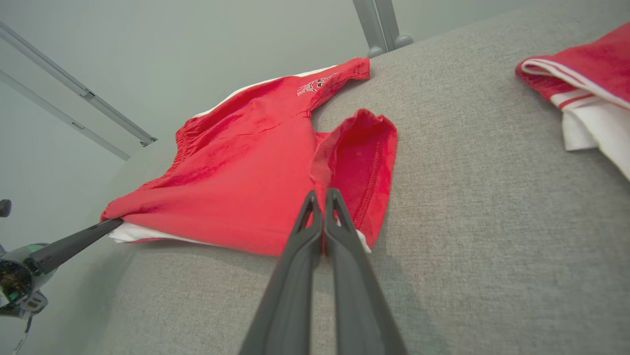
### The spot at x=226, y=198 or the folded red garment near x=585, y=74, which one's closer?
The folded red garment near x=585, y=74.

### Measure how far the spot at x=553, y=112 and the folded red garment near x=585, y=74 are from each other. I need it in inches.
1.0 in.

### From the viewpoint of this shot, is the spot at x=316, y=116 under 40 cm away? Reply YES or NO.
YES.

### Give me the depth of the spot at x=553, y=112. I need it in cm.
15.5 cm.

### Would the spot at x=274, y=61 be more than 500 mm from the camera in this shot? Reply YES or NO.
YES.

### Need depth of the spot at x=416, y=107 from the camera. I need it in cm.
21.4 cm.

